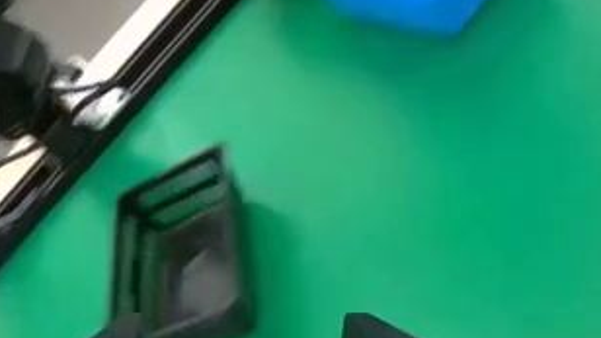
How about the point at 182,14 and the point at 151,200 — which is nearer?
the point at 151,200

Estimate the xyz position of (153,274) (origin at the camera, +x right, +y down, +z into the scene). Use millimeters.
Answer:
(-122, 87, 509)

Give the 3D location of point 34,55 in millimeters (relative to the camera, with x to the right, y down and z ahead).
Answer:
(-264, -114, 605)

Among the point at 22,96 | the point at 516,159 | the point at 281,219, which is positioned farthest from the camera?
the point at 22,96

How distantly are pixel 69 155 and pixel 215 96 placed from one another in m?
0.178

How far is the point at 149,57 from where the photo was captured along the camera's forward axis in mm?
728

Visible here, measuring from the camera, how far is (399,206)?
45.8 centimetres

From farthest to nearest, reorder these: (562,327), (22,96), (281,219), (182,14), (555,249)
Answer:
(182,14)
(22,96)
(281,219)
(555,249)
(562,327)

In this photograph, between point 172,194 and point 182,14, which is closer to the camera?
point 172,194

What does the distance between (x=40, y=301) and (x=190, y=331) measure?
24.1 centimetres

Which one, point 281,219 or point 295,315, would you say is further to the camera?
point 281,219

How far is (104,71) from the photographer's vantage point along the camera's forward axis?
0.770 m

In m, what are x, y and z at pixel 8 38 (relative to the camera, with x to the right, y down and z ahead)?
(-0.283, -0.129, 0.589)

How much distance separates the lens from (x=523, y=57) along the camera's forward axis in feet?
1.594

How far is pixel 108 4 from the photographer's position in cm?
302.0

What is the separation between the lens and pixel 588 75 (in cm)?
45.3

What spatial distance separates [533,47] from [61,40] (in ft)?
9.784

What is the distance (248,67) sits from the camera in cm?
64.3

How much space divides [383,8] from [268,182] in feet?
0.542

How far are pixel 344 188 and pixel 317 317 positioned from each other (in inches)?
4.15

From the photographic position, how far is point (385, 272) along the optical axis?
0.430 m

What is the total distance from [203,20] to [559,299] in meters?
0.485

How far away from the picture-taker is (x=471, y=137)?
0.465m
